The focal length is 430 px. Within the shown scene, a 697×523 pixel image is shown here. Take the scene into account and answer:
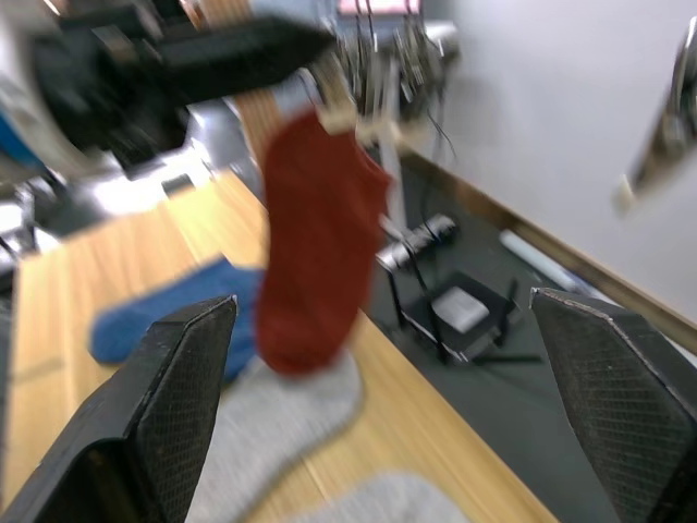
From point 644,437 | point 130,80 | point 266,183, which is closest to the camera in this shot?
point 644,437

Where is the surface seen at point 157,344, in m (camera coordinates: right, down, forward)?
(-0.033, 0.015, 0.072)

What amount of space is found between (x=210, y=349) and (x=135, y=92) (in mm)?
122

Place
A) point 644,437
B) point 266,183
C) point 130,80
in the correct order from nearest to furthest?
1. point 644,437
2. point 130,80
3. point 266,183

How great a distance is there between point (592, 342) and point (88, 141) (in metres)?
0.177

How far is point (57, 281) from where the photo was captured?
0.516 metres

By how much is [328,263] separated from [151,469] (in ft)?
0.760

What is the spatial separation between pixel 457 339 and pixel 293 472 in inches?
34.36

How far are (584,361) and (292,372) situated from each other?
26.5 centimetres

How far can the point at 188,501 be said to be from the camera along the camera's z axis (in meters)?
0.073

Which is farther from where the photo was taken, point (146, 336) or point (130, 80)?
point (130, 80)

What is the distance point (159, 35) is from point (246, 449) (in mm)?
252

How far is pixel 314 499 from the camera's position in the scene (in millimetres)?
270

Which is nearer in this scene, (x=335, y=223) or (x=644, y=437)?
(x=644, y=437)

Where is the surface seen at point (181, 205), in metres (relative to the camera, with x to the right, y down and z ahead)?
(-0.242, -0.075, 0.607)

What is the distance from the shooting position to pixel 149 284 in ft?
1.559

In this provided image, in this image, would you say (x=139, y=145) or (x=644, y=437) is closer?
(x=644, y=437)

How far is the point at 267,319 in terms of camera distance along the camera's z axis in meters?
0.313

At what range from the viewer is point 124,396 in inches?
2.46

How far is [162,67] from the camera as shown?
15.8 cm

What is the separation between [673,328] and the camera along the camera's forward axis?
105.8 cm

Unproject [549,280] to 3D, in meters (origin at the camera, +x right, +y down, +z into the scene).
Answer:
(0.594, 0.067, 1.270)

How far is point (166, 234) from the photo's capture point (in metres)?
0.552
